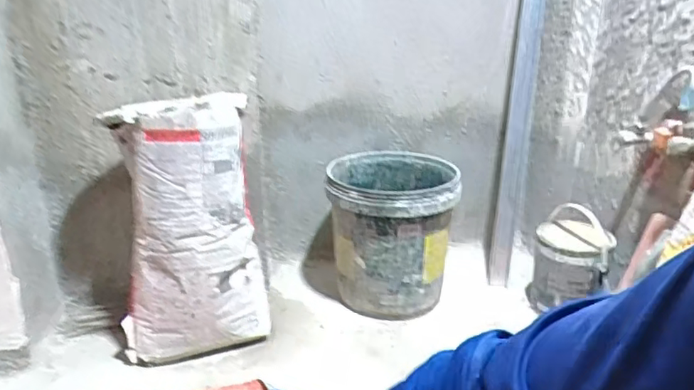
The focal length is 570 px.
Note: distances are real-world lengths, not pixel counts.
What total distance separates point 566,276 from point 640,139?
34.2cm

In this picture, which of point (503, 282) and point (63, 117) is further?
point (503, 282)

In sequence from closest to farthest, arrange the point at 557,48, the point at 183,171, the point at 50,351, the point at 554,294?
the point at 183,171 < the point at 50,351 < the point at 554,294 < the point at 557,48

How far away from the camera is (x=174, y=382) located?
44.86 inches

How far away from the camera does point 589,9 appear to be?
1.434 meters

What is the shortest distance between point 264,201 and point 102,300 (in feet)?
1.564

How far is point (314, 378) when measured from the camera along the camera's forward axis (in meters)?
1.202

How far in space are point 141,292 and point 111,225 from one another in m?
0.278

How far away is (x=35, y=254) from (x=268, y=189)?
1.896 feet

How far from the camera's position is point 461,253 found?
1.659 metres

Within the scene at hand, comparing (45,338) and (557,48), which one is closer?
(45,338)

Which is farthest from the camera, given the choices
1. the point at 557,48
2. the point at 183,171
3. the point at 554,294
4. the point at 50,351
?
the point at 557,48

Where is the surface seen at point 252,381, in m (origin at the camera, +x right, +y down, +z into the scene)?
(-0.188, 0.368, 1.123)

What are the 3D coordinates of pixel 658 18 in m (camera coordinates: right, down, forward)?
(0.683, -0.387, 1.244)

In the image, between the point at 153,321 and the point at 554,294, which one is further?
the point at 554,294

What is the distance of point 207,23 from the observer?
1206mm

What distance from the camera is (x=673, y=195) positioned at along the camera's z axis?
125.1 cm

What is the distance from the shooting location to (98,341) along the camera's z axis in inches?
49.32

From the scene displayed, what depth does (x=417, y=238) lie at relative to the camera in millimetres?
1279

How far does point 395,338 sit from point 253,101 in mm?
636

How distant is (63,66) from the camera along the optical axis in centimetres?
119.8

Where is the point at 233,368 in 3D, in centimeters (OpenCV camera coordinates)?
(-23.3, 35.5, 116.7)

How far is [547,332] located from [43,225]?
1261 mm
